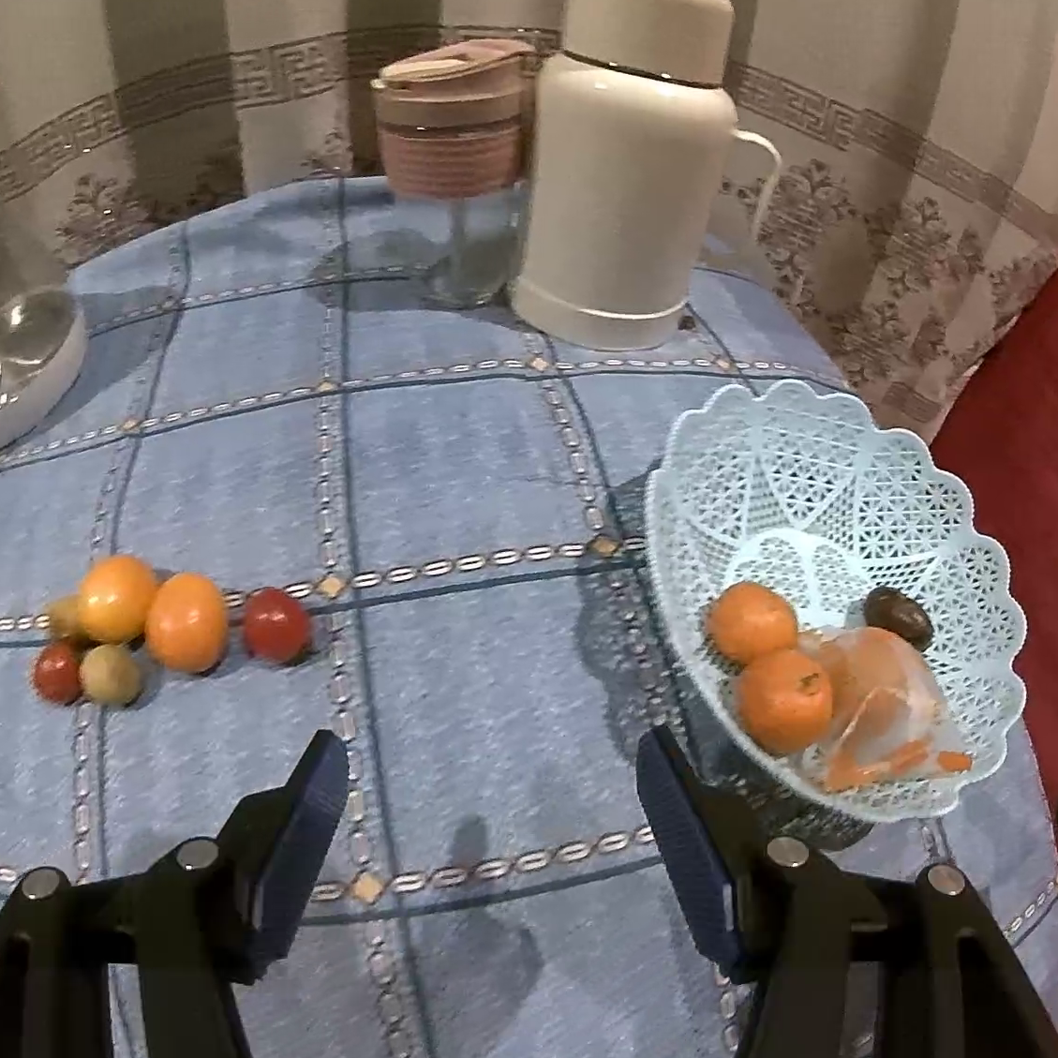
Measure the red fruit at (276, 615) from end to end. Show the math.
Physical size ≈ 3.1 cm
Endpoints: (276, 588), (276, 664)
Apparent size = 664 − 588 = 76 px
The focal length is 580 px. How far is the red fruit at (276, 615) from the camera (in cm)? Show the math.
Depth = focal length × physical size ÷ apparent size = 580 × 3.1 ÷ 76 = 23.7 cm
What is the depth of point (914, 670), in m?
0.187
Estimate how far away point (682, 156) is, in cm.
22.7
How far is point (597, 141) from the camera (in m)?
0.228
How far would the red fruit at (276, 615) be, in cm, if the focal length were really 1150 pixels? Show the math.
Depth = focal length × physical size ÷ apparent size = 1150 × 3.1 ÷ 76 = 46.9 cm
